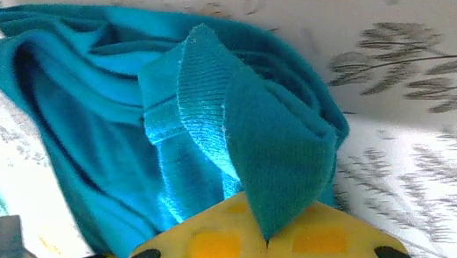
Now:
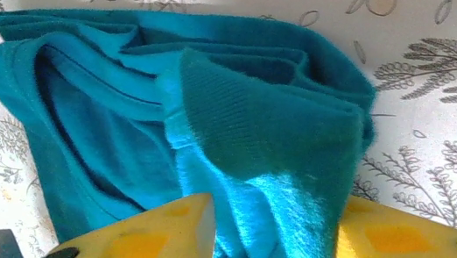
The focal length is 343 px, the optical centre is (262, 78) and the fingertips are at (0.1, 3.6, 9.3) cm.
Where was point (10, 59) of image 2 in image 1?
out of view
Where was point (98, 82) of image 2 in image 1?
[76, 81]
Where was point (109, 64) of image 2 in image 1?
[83, 63]
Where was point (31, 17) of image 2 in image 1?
[21, 14]
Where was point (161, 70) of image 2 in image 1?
[128, 70]
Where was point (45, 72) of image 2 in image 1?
[30, 70]
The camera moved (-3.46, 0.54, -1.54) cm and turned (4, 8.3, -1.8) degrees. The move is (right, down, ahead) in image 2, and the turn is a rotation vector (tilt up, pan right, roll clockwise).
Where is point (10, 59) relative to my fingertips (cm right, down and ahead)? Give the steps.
Match in image 1: out of view, so can't triangulate
Depth by eye ≈ 16.2 cm
Right of the camera ≈ -12.1 cm
Down from the camera ≈ -0.9 cm
From the fingertips = (right, down, depth) − fingertips = (-12.1, -0.9, 16.2) − (0.1, 3.6, 9.3) = (-12.2, -4.5, 6.9) cm
If I closed now, would that point be between the fingertips? no
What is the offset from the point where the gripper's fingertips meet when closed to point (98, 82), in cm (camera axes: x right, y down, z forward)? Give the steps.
Match in image 1: (76, 81)
Lens distortion: small
With the camera's turn undone = (76, 81) rotated by (-4, -8.3, 1.8) degrees = (5, 99)
Shift in x = 5 − 98 = -93 px
Pixels from centre = 5 − 262 = -257 px
Depth = (focal length × move right − pixels from centre × move ahead) / shift = (343 × (-3.46) − (-257) × (-1.54)) / (-93) = (-1186.78 − 395.78) / (-93) = -1582.56 / (-93) = 17.0 cm
Right of the camera = (x − centre x) × depth / focal length = (98 − 262) × 17.0 / 343 = -8.1 cm
Down from the camera = (y − centre y) × depth / focal length = (82 − 78) × 17.0 / 343 = 0.2 cm
From the fingertips = (right, down, depth) − fingertips = (-8.1, 0.2, 17.0) − (0.1, 3.6, 9.3) = (-8.2, -3.4, 7.7) cm
If I closed now, would that point be between the fingertips? no
